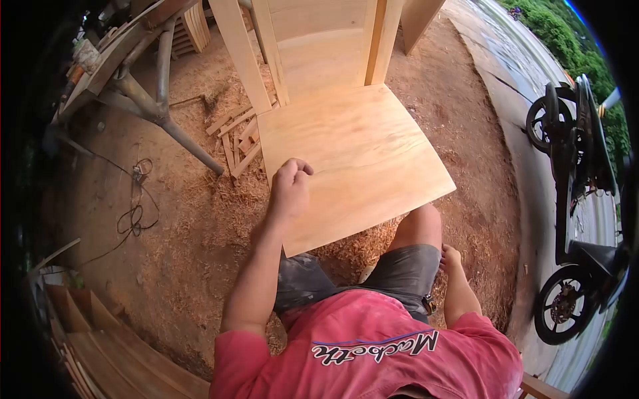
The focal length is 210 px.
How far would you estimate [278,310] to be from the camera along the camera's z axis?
518mm

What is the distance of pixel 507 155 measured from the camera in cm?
82.0

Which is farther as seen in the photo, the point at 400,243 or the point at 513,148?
the point at 513,148

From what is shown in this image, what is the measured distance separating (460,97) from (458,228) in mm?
868

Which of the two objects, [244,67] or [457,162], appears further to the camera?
[457,162]

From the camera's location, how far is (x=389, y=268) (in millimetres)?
562

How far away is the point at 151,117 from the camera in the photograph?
1.400 feet

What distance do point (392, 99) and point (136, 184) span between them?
147.1 centimetres

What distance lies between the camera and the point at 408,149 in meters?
0.486

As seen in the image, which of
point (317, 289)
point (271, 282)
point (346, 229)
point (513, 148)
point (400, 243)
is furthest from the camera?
point (513, 148)

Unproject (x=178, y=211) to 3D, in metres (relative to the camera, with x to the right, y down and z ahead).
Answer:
(-0.783, 0.054, 0.892)

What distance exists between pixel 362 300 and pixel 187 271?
2.880 feet

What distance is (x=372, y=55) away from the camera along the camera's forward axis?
43.4 centimetres

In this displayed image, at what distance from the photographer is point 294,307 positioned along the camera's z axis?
495 mm

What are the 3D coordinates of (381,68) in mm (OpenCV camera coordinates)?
(163, -383, 484)

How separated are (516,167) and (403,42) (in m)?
1.267

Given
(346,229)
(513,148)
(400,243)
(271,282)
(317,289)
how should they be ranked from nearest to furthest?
(271,282), (346,229), (317,289), (400,243), (513,148)

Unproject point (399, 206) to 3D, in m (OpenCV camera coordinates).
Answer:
(0.169, 0.011, 0.444)

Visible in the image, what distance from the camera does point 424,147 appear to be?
48.9 cm

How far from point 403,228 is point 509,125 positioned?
1.137 metres

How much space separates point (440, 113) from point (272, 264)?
3.962 ft

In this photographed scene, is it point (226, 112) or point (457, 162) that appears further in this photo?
point (226, 112)

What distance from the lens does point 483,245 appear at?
0.760 metres
